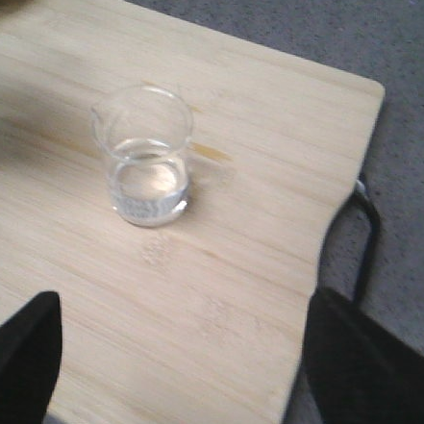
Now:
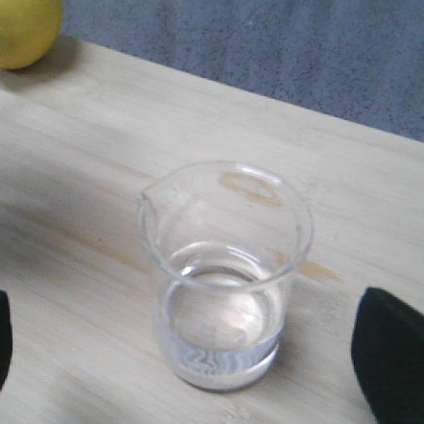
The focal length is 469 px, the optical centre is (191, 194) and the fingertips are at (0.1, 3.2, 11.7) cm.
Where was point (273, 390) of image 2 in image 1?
[183, 225]
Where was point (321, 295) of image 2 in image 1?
[218, 170]
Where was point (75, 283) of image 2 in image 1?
[54, 169]
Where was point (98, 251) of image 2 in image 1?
[67, 147]
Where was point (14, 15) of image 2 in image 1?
out of view
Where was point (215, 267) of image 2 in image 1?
[144, 154]
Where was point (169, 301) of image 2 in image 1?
[117, 176]
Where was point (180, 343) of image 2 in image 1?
[125, 200]
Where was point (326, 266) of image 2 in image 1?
[223, 152]
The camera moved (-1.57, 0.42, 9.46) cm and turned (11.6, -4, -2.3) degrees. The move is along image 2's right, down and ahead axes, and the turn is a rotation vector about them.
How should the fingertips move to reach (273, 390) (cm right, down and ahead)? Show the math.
Match in image 1: (183, 225)
Lens distortion: small
Without the rotation = (183, 225) rotated by (-11.6, 4, 2.3) degrees = (213, 323)
Parallax in y = 323 − 390 = -67 px
Pixels from centre = 323 − 194 = 129 px
Depth = (focal length × move down − pixels from centre × move ahead) ÷ parallax = (469 × 0.42 − 129 × 9.46) ÷ (-67) = (196.98 − 1220.34) ÷ (-67) = -1023.36 ÷ (-67) = 15.3 cm
Right of the camera = (x − centre x) × depth ÷ focal length = (273 − 191) × 15.3 ÷ 469 = 2.7 cm
Down from the camera = (y − centre y) × depth ÷ focal length = (390 − 194) × 15.3 ÷ 469 = 6.4 cm
From the fingertips = (right, down, depth) − fingertips = (2.7, 6.4, 15.3) − (0.1, 3.2, 11.7) = (2.6, 3.2, 3.6) cm
Between the fingers? no
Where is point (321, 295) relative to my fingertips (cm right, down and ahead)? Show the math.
Match in image 1: (218, 170)
Lens distortion: small
Without the rotation = (218, 170) rotated by (-11.6, 4, 2.3) degrees = (251, 267)
Parallax in x = 251 − 321 = -70 px
Pixels from centre = 251 − 191 = 60 px
Depth = (focal length × move right − pixels from centre × move ahead) ÷ parallax = (469 × (-1.57) − 60 × 9.46) ÷ (-70) = (-736.33 − 567.6) ÷ (-70) = -1303.93 ÷ (-70) = 18.6 cm
Right of the camera = (x − centre x) × depth ÷ focal length = (321 − 191) × 18.6 ÷ 469 = 5.2 cm
Down from the camera = (y − centre y) × depth ÷ focal length = (295 − 194) × 18.6 ÷ 469 = 4.0 cm
From the fingertips = (right, down, depth) − fingertips = (5.2, 4.0, 18.6) − (0.1, 3.2, 11.7) = (5.1, 0.8, 6.9) cm
Between the fingers? no
